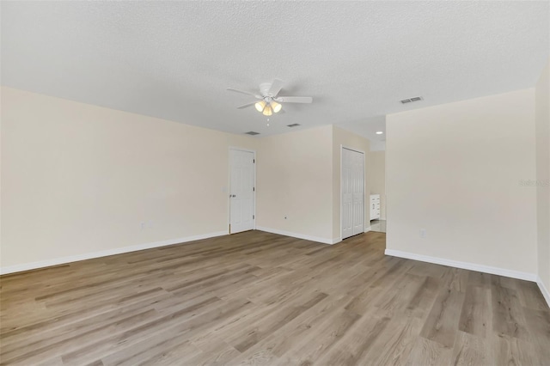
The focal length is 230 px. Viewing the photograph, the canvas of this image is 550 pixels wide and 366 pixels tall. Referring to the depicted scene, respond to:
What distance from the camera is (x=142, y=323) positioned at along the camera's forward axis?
2137mm

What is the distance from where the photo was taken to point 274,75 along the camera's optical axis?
2.80 meters

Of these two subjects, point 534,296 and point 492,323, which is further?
point 534,296

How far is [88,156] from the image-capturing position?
3967 mm

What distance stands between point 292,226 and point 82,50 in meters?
4.81

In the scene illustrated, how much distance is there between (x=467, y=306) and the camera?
96.9 inches

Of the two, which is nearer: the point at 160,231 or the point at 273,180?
the point at 160,231

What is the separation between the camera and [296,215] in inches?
224

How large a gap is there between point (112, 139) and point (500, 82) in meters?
5.95

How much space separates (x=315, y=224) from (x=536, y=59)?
4073 mm

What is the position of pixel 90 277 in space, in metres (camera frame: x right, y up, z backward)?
(-2.50, -1.29, -3.16)

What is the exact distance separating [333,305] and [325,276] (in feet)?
2.65

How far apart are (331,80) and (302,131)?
266 cm

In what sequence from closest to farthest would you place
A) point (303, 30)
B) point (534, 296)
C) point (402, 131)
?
1. point (303, 30)
2. point (534, 296)
3. point (402, 131)

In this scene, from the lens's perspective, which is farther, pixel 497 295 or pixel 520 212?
pixel 520 212

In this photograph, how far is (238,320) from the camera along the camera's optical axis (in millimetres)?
2191

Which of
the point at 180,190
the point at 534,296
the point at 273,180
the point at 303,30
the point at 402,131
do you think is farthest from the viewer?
the point at 273,180

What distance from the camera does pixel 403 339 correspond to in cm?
192

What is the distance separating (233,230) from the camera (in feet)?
19.9

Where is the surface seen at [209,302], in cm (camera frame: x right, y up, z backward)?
(-71, -130, -253)

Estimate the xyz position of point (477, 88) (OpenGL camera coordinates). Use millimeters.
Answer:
(2726, 1268, -3141)

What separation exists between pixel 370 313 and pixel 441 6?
2703 mm

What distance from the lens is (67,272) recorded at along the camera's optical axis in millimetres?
3332
